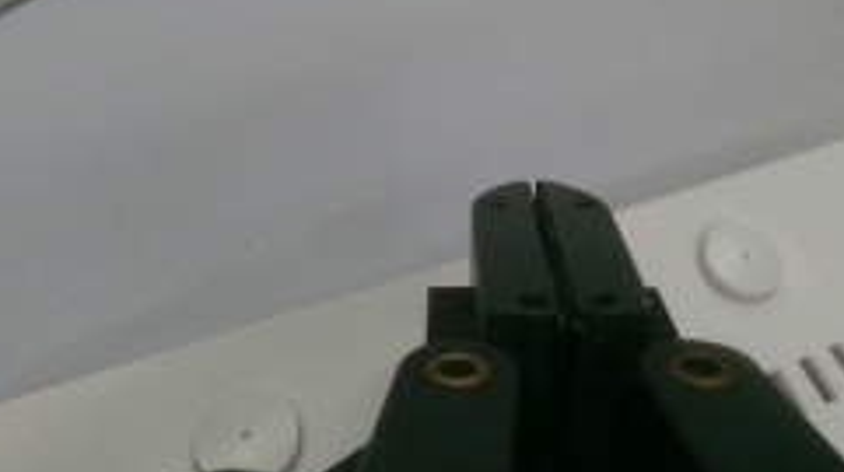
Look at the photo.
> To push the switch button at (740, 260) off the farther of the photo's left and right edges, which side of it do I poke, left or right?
right
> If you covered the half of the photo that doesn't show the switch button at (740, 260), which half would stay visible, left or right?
right
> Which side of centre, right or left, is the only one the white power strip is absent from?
left
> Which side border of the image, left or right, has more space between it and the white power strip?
left
